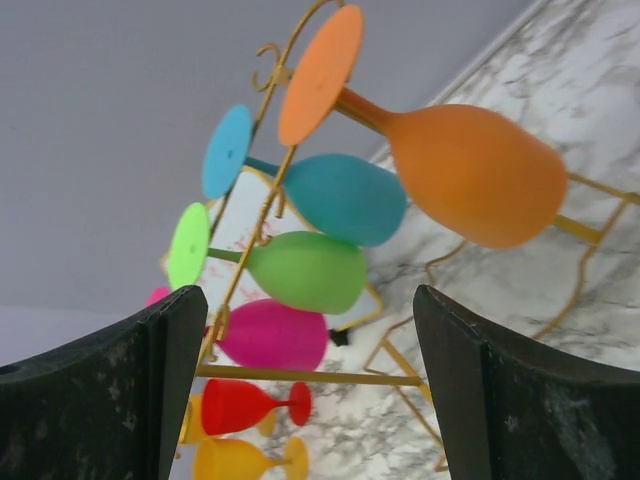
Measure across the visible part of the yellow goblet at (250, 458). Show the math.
Physical size ≈ 18.2 cm
Edge pixels: (195, 458), (308, 458)
Apparent size = 308 − 195 = 113 px
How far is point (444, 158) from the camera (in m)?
0.220
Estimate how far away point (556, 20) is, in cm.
47.5
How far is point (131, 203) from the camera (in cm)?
66.9
